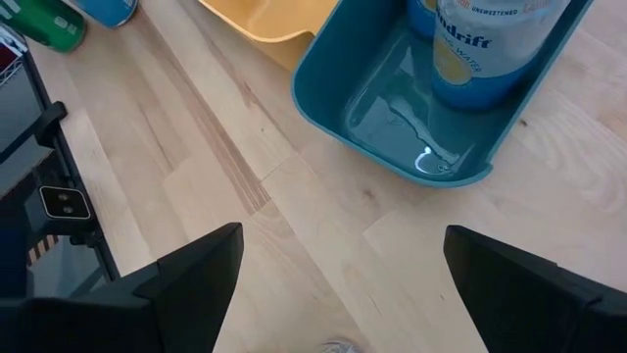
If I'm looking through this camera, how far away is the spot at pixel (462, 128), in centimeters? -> ~25.3 centimeters.
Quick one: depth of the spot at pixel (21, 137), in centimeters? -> ~173.4 centimeters.
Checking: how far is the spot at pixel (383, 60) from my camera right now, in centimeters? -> ~28.7 centimeters.
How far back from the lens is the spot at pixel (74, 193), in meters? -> ~0.355 meters.
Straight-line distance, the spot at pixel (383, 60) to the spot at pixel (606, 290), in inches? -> ~10.2 inches.
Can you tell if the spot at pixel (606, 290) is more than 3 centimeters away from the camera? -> Yes.
